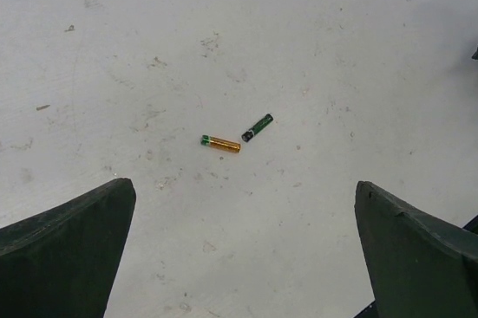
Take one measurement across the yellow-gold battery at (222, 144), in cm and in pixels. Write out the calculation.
True span ~ 4.4 cm
Endpoints: (201, 139), (240, 149)
Span in the image = sqrt((240 - 201)**2 + (149 - 139)**2) = 40 px
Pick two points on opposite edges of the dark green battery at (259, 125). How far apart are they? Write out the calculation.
True span ~ 4.3 cm
Endpoints: (243, 139), (271, 116)
Span in the image = sqrt((271 - 243)**2 + (139 - 116)**2) = 36 px
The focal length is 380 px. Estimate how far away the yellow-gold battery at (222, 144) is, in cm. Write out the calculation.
Distance from the camera = focal length * true span / span in the image = 380 * 4.4 / 40 = 41.8 cm
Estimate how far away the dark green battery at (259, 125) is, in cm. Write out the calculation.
Distance from the camera = focal length * true span / span in the image = 380 * 4.3 / 36 = 45.4 cm
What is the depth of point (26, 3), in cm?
39.0
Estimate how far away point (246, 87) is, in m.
0.445
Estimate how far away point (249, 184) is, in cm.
41.4
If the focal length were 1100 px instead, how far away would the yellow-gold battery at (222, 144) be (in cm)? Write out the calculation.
Distance from the camera = focal length * true span / span in the image = 1100 * 4.4 / 40 = 121.0 cm
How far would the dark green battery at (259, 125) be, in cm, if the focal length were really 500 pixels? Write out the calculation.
Distance from the camera = focal length * true span / span in the image = 500 * 4.3 / 36 = 59.7 cm
